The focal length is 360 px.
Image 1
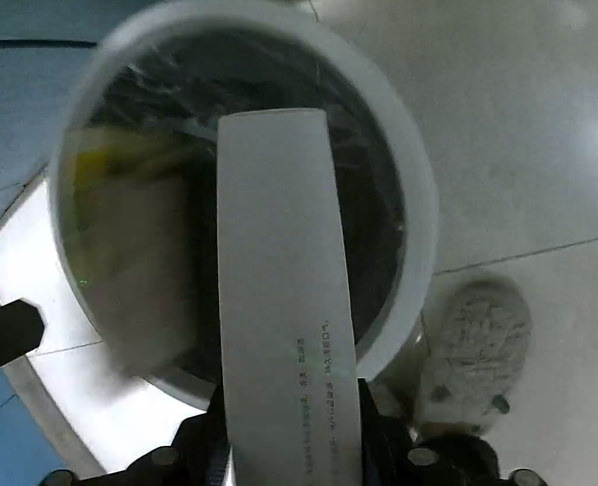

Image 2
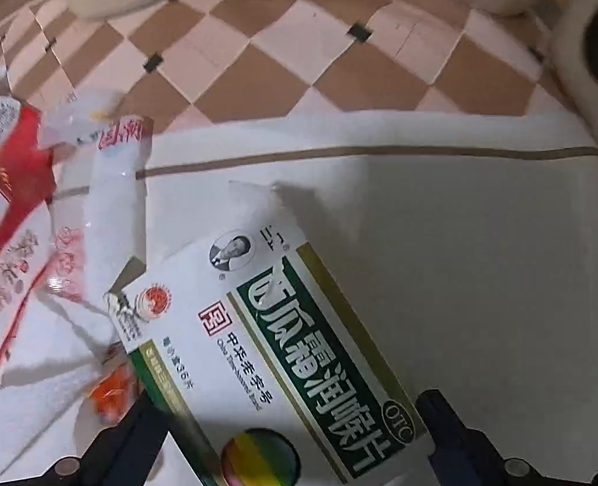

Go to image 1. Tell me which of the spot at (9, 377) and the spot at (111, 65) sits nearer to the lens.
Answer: spot at (111, 65)
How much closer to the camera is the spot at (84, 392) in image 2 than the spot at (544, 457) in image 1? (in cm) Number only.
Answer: 25.2
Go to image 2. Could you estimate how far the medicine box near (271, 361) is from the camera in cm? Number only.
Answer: 8.8
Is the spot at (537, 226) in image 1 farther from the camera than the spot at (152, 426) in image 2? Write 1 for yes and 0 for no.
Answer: 1
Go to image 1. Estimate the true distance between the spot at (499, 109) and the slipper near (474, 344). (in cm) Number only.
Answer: 24.5
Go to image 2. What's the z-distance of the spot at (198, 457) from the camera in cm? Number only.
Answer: 8.1
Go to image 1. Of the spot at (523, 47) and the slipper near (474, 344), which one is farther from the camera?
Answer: slipper near (474, 344)
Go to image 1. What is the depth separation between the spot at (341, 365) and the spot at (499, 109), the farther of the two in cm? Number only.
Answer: 20.2
